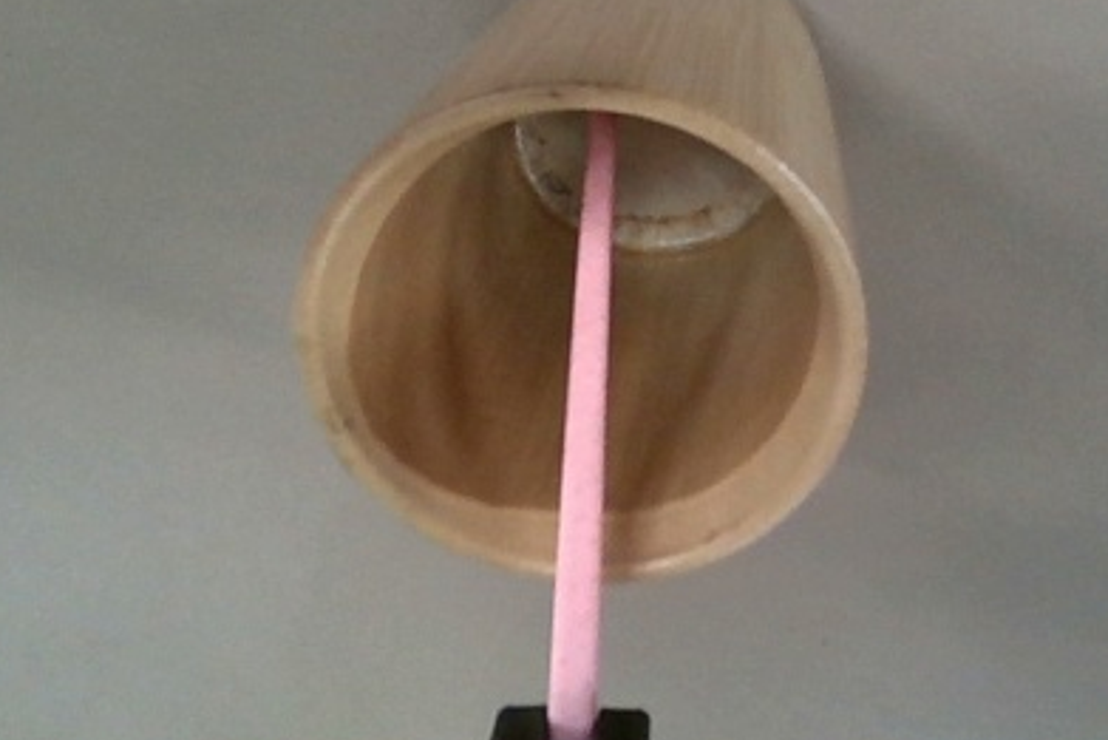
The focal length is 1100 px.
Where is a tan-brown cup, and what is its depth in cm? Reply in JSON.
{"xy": [437, 273], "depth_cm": 20.4}
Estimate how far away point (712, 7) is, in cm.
19.1
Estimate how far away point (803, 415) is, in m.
0.17
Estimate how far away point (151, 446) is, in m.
0.33
